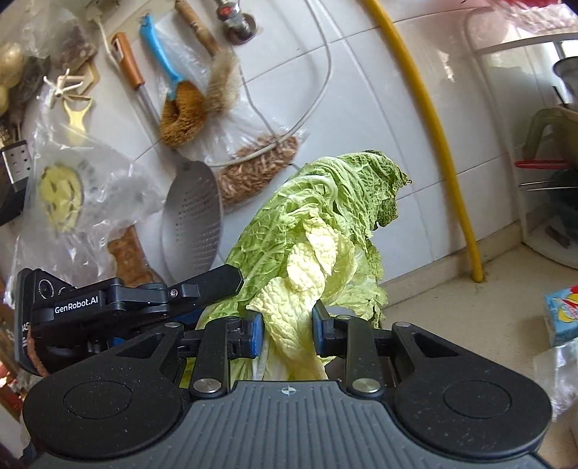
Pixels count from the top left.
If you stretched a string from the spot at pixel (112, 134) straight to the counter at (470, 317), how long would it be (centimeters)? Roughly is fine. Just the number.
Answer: 63
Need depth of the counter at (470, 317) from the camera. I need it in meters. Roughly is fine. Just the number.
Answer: 0.32
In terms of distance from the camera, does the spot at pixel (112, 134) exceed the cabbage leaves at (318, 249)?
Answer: Yes
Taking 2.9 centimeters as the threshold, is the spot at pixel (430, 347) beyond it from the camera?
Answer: Yes
